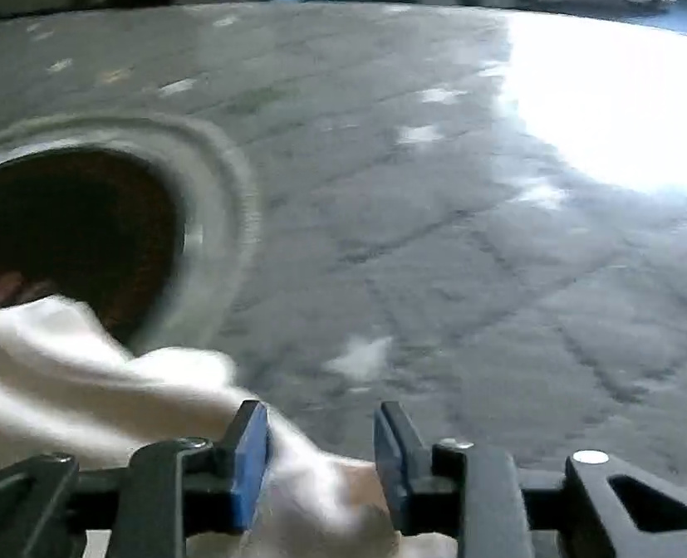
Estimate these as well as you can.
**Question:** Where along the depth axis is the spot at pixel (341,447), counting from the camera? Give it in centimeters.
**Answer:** 21 centimeters

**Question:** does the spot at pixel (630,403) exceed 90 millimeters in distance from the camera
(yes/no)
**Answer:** yes

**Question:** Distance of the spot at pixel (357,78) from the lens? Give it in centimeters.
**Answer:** 44 centimeters

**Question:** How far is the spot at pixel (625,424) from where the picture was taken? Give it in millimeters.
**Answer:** 213 millimeters

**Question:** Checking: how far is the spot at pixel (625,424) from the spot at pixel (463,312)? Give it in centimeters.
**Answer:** 9 centimeters

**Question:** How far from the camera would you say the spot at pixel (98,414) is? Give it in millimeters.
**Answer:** 181 millimeters

